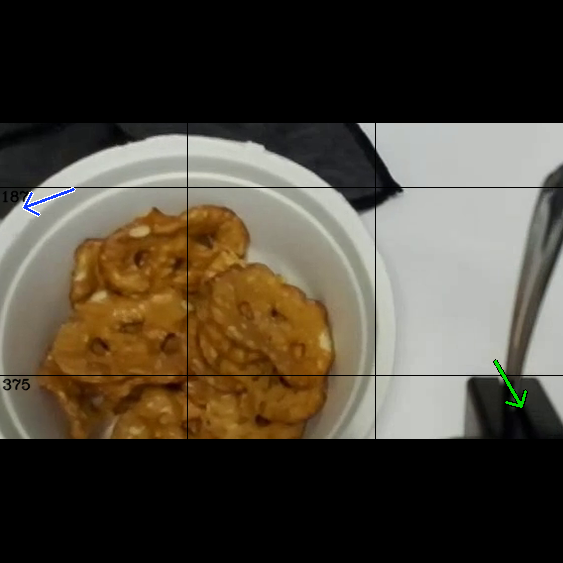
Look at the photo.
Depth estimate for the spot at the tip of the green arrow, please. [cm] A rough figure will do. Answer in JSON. {"result_cm": 14}
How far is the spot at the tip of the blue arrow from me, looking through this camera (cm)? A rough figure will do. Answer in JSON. {"result_cm": 28}
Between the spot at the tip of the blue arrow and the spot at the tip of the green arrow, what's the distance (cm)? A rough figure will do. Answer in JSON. {"result_cm": 21}
